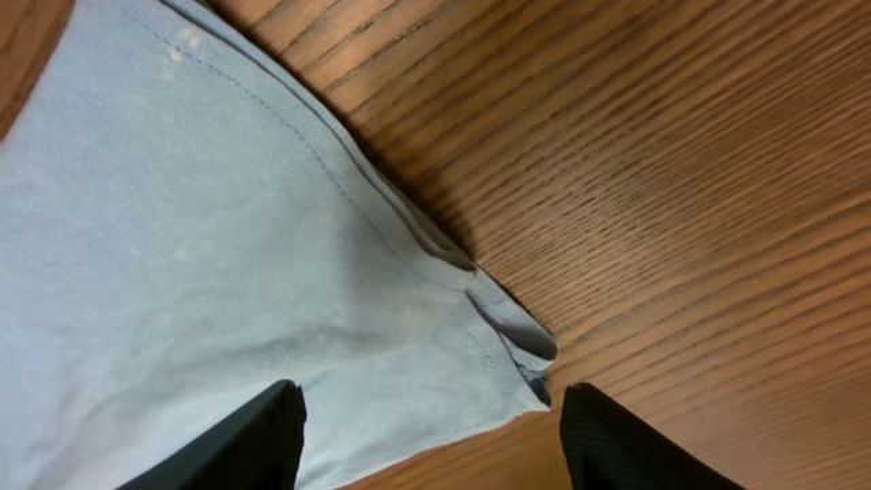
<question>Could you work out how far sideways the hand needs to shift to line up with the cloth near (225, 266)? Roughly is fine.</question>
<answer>Should be 3 inches to the left.</answer>
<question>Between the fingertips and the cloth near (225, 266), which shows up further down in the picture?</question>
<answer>In the picture, the fingertips appear further down.</answer>
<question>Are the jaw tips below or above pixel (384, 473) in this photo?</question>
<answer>The jaw tips appear above pixel (384, 473) in the photo.</answer>
